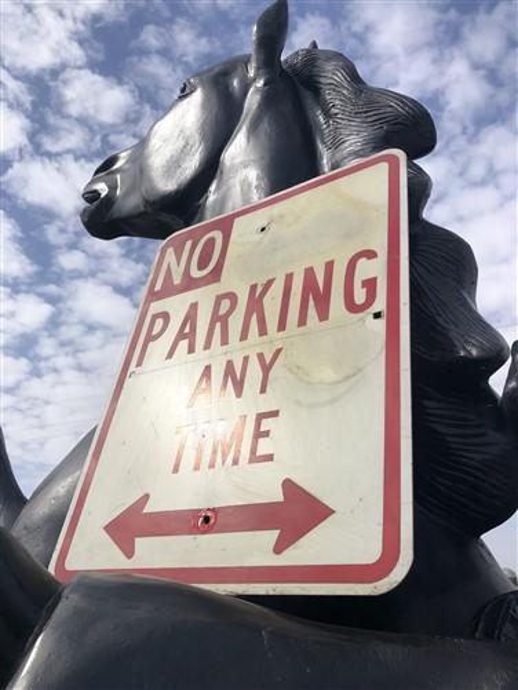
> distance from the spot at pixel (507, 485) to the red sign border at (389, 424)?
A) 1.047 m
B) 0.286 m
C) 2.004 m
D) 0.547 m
B
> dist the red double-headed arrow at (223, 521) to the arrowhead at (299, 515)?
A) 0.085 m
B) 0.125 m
A
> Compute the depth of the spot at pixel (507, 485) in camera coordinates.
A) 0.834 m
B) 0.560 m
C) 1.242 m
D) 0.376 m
C
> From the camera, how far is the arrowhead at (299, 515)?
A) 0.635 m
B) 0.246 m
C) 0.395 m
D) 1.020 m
D
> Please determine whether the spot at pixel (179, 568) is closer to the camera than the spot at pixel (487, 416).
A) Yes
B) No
A
